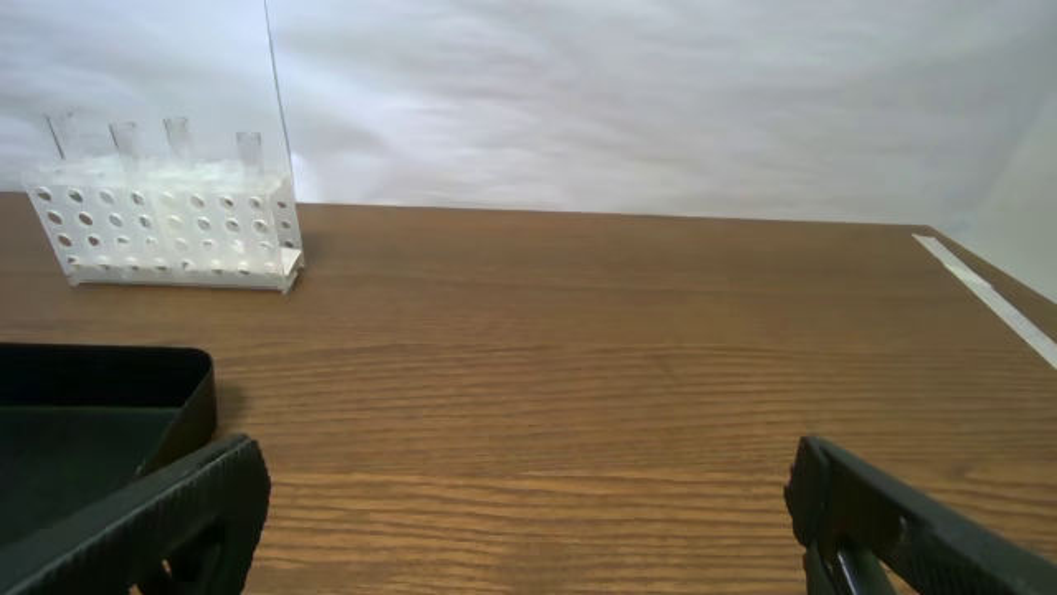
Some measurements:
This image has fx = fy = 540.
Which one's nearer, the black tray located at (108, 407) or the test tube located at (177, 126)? The black tray
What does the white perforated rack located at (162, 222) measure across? 100 mm
